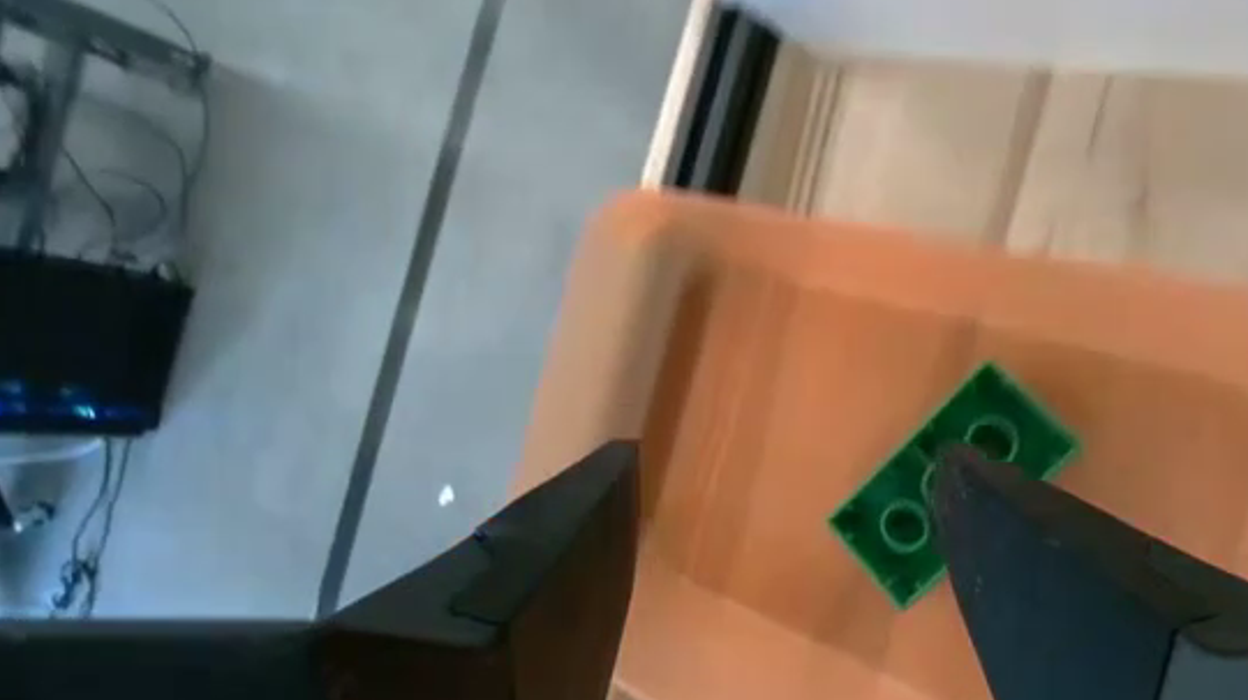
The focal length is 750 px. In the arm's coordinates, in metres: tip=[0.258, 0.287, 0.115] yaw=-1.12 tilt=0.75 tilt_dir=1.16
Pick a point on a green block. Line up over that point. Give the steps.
Green block: pixel (992, 419)
Where the gripper would land: (992, 487)
Gap right in the picture ≈ 0.007 m
Gap up in the picture ≈ 0.017 m
Picture right, in the arm's axes = (cos(yaw), sin(yaw)) = (cos(-1.12), sin(-1.12)) = (0.436, -0.900)
Picture up, in the arm's axes = (-sin(yaw), cos(yaw)) = (0.900, 0.436)
Move = gap right × picture right + gap up × picture up = 0.007 × (0.436, -0.900) + 0.017 × (0.900, 0.436) = (0.018, 0.001) m
New position = tip + move = (0.258, 0.287) + (0.018, 0.001) = (0.276, 0.288) m
Distance to move = √(0.018² + 0.001²) = 0.018 m
Lined up before the move (within 0.02 m)? 0.018 < 0.02, so yes
